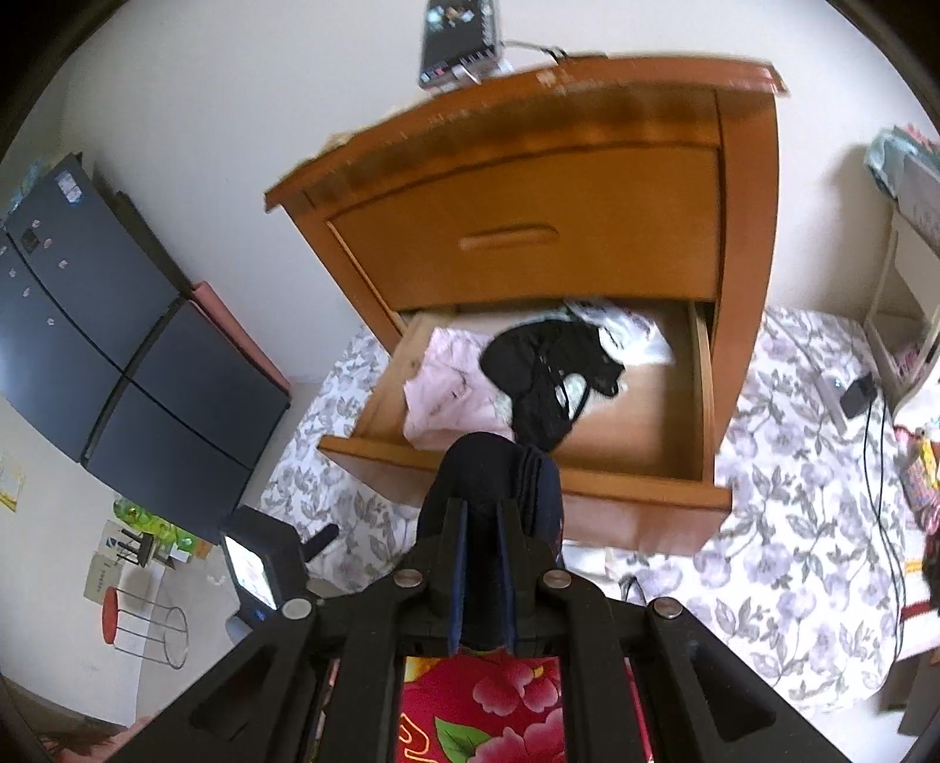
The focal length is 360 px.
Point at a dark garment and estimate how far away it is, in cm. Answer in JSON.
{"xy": [530, 358], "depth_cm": 37.8}
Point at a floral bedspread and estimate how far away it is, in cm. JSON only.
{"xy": [758, 581], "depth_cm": 31.8}
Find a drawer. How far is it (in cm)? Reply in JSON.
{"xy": [559, 223], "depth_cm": 27.2}
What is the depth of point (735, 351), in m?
0.294
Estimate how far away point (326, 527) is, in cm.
32.8
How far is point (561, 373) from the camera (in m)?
0.374
